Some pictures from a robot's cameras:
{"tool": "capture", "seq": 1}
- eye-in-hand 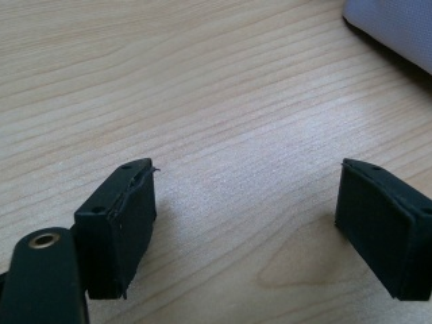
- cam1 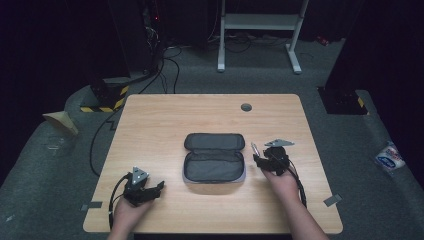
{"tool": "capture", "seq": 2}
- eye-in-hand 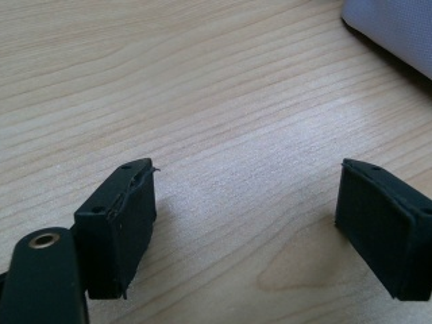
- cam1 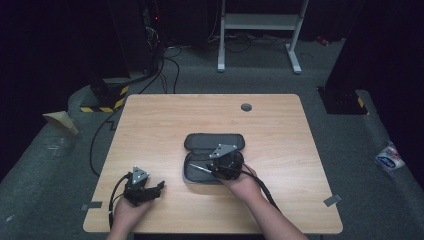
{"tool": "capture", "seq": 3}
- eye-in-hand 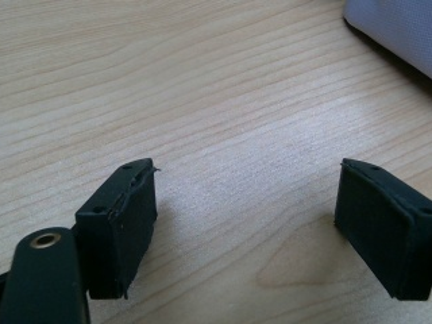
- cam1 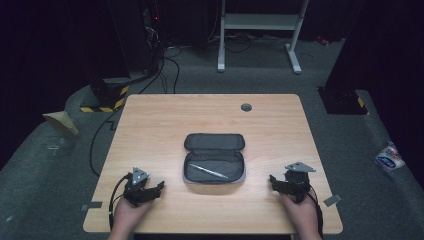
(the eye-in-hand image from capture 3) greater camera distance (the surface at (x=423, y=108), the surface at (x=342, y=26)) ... The surface at (x=342, y=26).
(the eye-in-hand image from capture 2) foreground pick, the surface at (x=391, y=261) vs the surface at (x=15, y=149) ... The surface at (x=391, y=261).
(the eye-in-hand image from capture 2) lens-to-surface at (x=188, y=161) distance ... 4.7 in.
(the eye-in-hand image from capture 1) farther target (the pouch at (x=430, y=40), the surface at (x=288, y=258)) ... The pouch at (x=430, y=40).
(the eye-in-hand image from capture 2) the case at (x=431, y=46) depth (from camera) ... 4.8 in.
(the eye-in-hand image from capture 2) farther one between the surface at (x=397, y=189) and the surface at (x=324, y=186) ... The surface at (x=324, y=186).
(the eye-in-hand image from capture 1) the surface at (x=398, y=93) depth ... 5.4 in.
